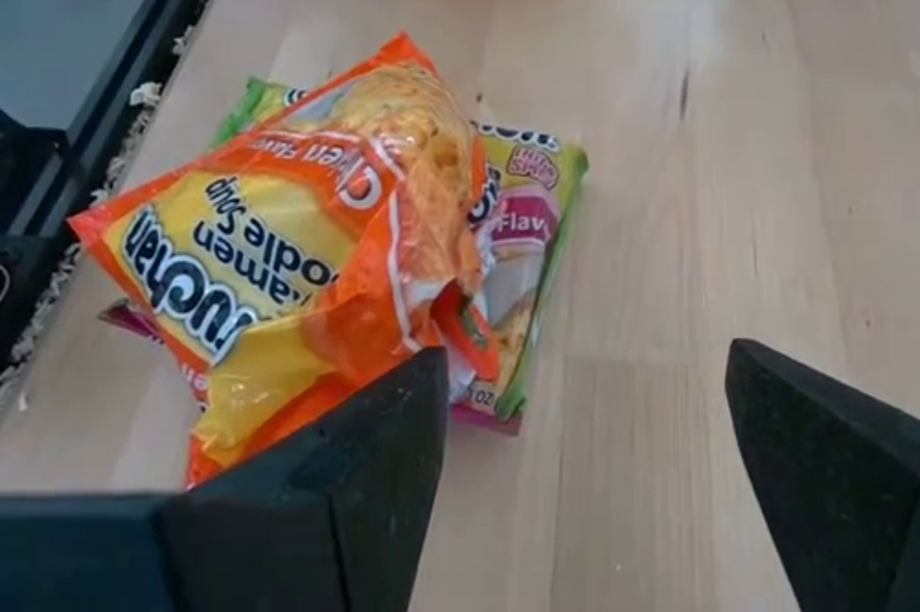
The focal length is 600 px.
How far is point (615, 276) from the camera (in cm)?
21.4
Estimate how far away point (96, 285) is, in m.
0.22
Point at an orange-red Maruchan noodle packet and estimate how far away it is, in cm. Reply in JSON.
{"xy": [291, 247], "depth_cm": 12.8}
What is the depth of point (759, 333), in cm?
20.3
